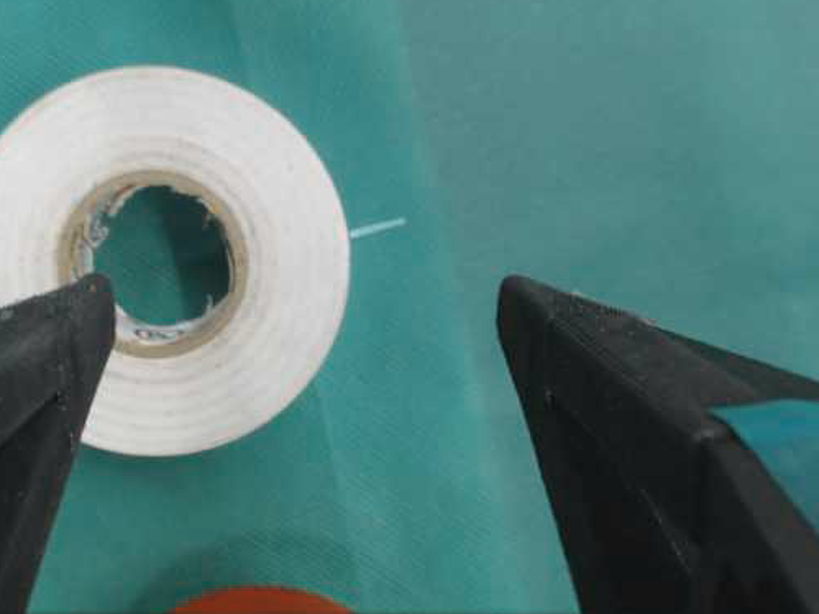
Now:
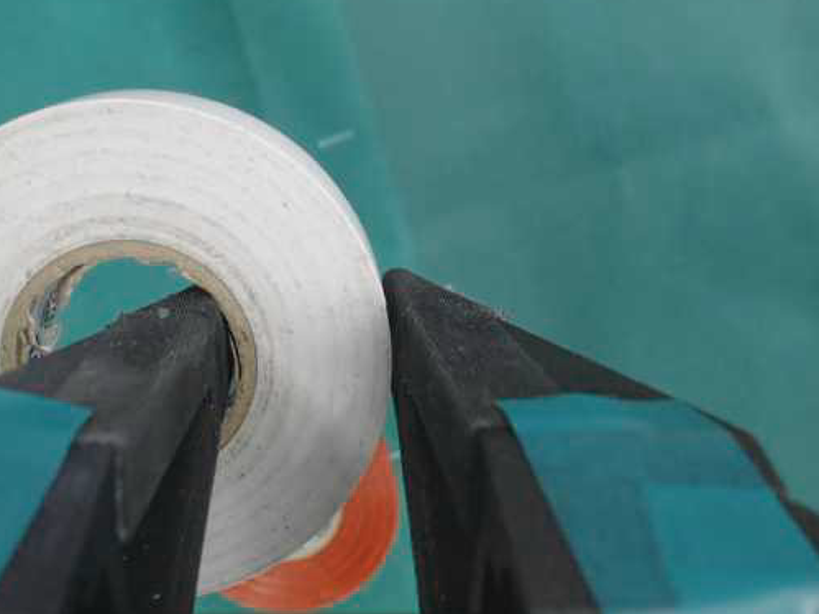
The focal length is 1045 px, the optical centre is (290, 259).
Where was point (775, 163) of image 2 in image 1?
out of view
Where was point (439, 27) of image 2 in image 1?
[544, 36]
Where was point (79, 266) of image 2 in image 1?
moved
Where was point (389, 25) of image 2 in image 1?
[467, 27]
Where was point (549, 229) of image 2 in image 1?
hidden
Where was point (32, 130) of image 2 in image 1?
moved
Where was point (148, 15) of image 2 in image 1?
out of view
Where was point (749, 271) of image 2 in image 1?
out of view
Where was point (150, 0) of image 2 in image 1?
out of view
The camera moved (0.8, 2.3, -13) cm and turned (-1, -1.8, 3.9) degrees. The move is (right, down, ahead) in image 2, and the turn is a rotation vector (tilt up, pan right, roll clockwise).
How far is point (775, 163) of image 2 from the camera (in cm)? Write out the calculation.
Match in image 1: out of view, so can't triangulate
Depth ≈ 35.4 cm
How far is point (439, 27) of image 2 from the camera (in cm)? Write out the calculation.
Match in image 1: (544, 36)
Lens distortion: small
Corrected for the turn = (544, 36) rotated by (1, 1.8, -3.9) degrees = (563, -3)
Disparity in x = 563 - 439 = 124 px
Pixels from centre = 563 - 290 = 273 px
Depth = (focal length * move right - pixels from centre * move ahead) / disparity = (1045 * 0.8 - 273 * (-13)) / 124 = (836 - (-3549)) / 124 = 4385 / 124 = 35.4 cm
